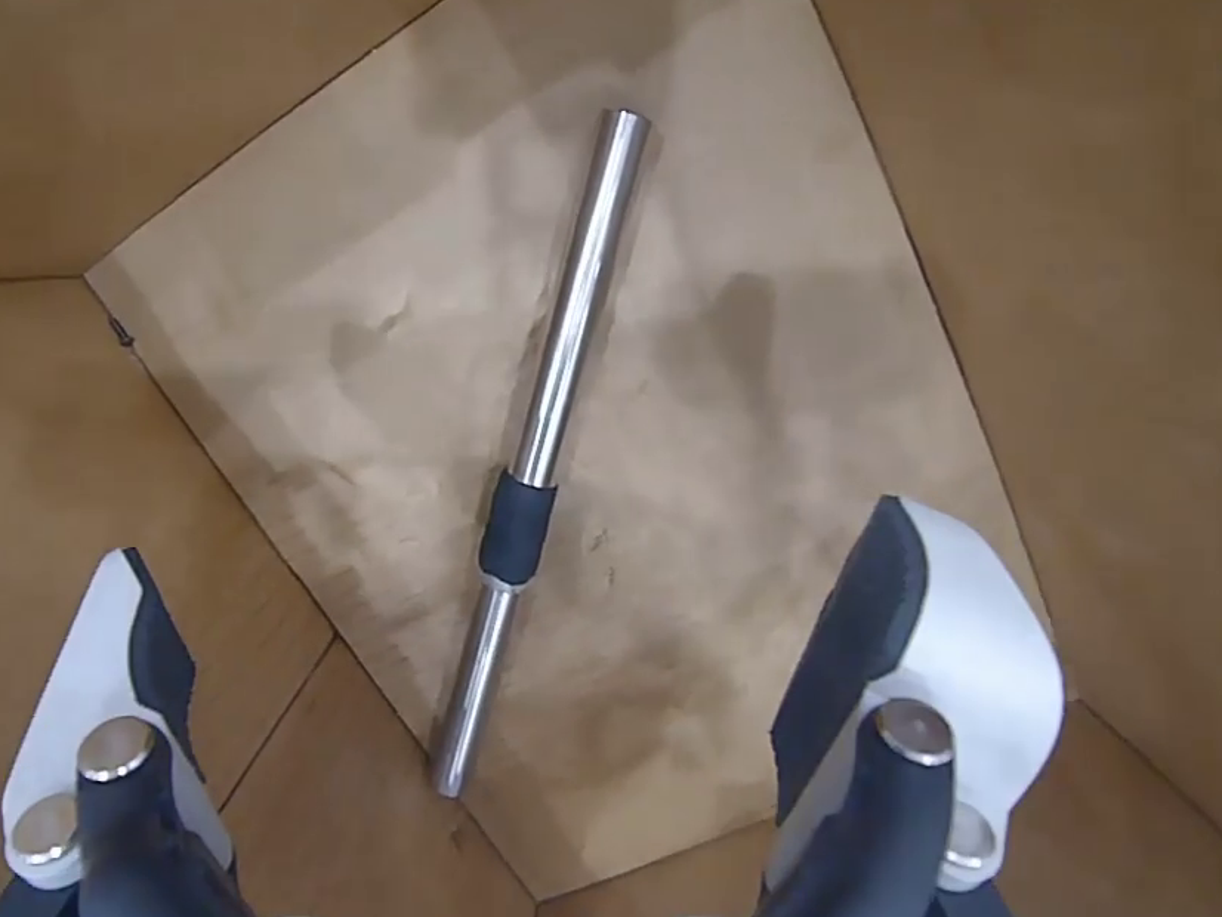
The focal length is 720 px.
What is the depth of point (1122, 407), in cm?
13.9
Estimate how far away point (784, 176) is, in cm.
19.6
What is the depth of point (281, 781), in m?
0.20
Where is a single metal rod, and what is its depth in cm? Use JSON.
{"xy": [554, 404], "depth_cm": 21.3}
